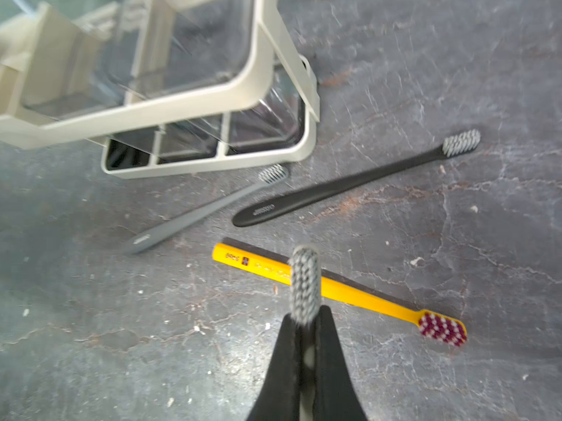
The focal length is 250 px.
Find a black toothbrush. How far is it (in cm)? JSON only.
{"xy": [459, 144], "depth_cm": 15.6}
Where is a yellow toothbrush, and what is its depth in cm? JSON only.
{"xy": [437, 326], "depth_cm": 14.2}
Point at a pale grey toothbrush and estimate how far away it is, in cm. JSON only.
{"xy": [274, 174], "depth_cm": 20.0}
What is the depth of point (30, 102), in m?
0.155
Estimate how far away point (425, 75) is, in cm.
18.8
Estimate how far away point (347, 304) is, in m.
0.170
